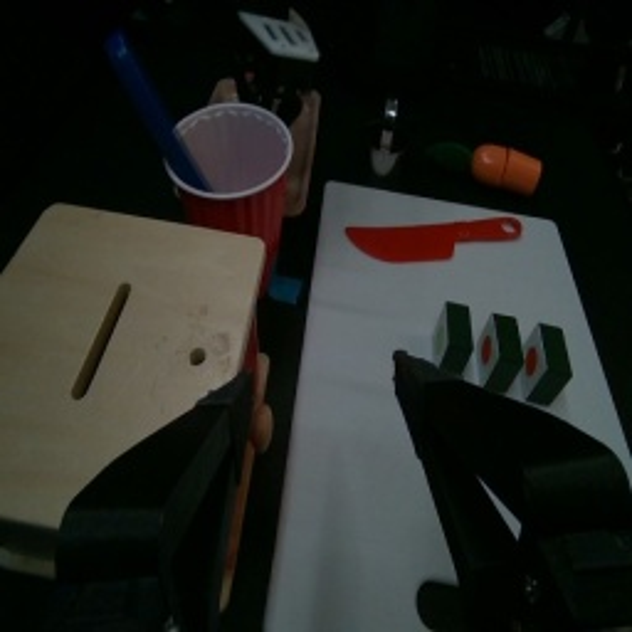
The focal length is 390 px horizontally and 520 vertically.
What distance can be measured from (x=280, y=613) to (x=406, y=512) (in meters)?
0.100

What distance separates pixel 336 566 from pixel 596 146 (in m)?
0.561

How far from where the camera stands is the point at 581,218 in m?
0.456

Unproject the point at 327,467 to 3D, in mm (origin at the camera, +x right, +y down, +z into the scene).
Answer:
(8, 82, 287)

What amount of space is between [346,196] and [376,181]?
46 mm

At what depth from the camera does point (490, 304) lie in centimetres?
37.5

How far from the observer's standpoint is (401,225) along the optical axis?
16.49 inches

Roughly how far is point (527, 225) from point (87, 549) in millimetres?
476

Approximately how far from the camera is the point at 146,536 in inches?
2.72

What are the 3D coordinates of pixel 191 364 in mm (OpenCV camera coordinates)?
(-64, 17, 199)

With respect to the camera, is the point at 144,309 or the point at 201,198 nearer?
the point at 144,309

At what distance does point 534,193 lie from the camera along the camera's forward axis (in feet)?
1.547

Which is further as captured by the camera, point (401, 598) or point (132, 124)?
point (132, 124)

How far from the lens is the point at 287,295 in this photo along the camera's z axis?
0.365 metres

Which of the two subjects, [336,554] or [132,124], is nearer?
[336,554]

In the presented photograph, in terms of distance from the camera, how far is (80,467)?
167 millimetres

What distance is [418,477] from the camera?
28.8cm

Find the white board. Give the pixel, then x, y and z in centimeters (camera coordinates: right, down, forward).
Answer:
[396,445], at (6.2, 7.3, 30.0)
